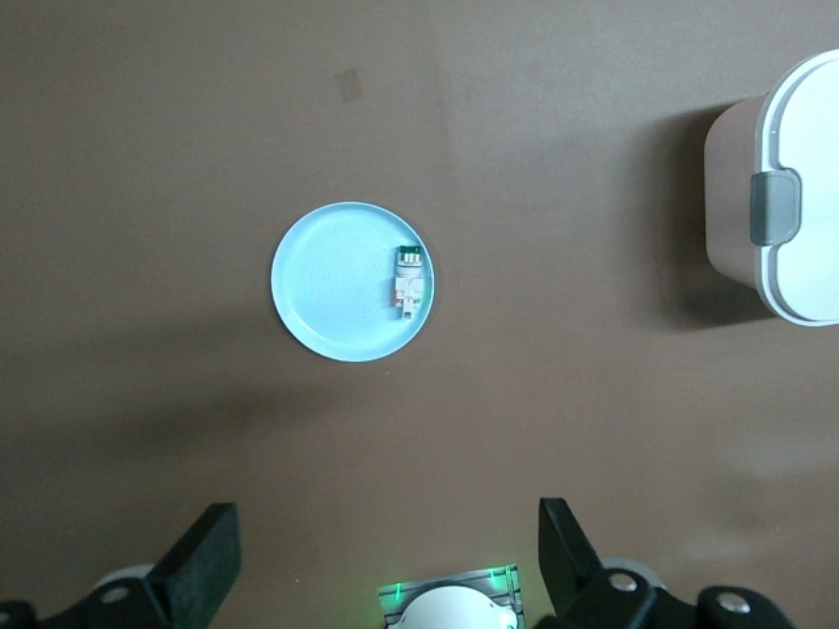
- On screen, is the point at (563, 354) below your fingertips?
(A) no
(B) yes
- A
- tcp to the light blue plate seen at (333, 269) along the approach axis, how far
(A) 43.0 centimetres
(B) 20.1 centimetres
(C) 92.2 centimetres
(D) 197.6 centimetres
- A
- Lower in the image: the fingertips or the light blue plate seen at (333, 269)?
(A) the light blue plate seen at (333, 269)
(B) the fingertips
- B
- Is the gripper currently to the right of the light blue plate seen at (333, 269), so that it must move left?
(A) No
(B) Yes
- B
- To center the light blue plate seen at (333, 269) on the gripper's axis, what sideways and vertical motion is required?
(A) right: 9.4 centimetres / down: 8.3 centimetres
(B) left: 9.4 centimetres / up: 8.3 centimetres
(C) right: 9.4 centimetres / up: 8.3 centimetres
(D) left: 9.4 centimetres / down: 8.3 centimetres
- B
